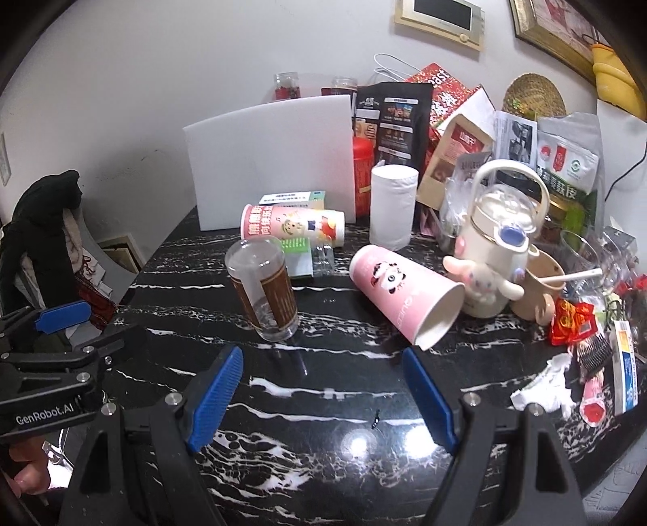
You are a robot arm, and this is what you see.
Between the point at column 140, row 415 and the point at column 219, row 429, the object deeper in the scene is the point at column 219, row 429.
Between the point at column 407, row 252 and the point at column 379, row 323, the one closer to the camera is the point at column 379, row 323.
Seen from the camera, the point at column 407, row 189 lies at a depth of 34.0 cm.
